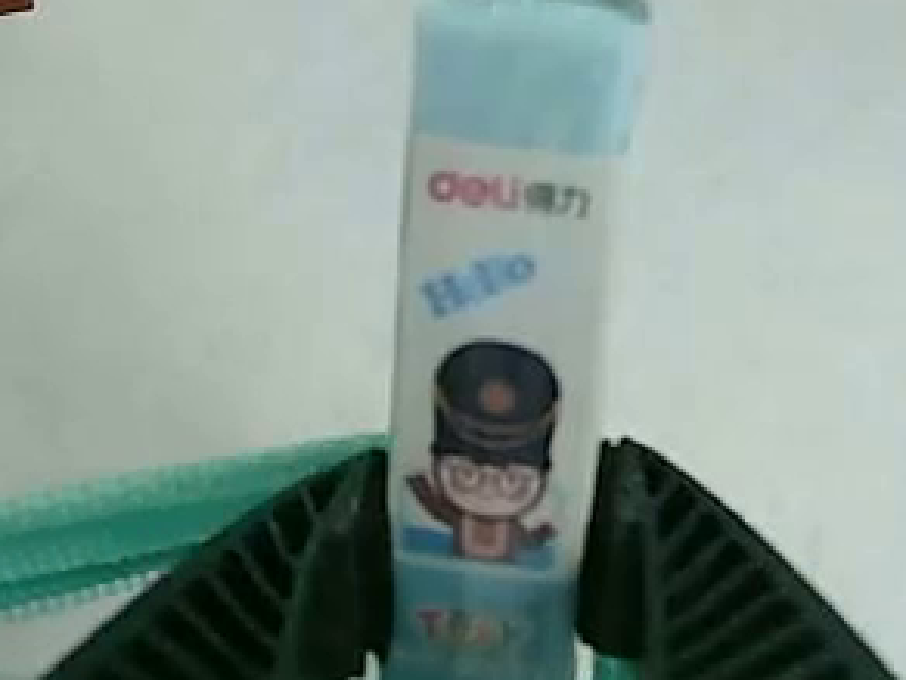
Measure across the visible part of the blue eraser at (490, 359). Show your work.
Actual size ≈ 2.0 cm
Edge pixels: (394, 353), (599, 367)
Apparent size = √((599 - 394)² + (367 - 353)²) = 205 px
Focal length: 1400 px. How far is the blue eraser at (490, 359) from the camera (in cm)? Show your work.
Depth = focal length · actual size / apparent size = 1400 · 2.0 / 205 = 13.7 cm
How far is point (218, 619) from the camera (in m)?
0.115
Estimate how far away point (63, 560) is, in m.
0.162
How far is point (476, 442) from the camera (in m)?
0.136
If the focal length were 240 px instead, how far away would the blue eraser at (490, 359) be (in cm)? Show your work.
Depth = focal length · actual size / apparent size = 240 · 2.0 / 205 = 2.3 cm
